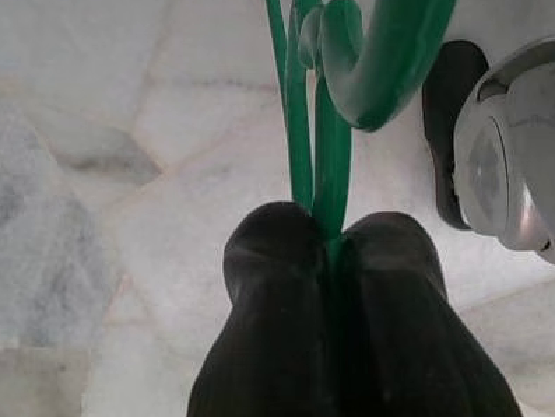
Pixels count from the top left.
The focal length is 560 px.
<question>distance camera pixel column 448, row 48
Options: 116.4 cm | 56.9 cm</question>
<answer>56.9 cm</answer>
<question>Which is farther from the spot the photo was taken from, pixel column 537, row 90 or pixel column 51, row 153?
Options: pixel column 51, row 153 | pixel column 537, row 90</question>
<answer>pixel column 51, row 153</answer>
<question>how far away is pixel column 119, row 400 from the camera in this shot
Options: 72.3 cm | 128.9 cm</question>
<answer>72.3 cm</answer>
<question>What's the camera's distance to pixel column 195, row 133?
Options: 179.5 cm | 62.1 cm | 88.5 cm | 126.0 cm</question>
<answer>62.1 cm</answer>
